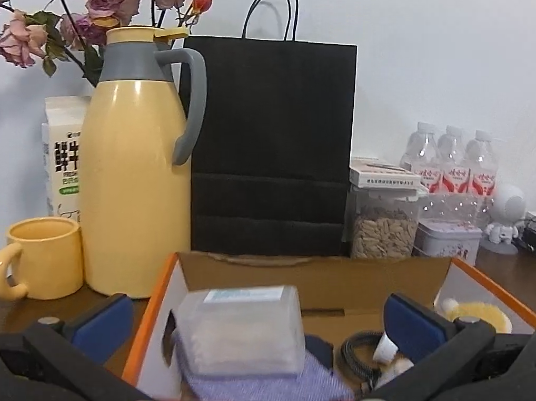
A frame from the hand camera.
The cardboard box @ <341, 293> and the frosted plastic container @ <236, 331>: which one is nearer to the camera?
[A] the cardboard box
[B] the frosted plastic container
[B]

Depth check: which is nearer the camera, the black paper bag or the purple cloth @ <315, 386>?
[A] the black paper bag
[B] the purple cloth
[B]

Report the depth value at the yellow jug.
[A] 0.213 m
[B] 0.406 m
[B]

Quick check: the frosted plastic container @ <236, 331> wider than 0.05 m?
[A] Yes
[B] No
[A]

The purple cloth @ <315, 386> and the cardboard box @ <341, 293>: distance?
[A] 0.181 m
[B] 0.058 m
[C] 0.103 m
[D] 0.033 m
[A]

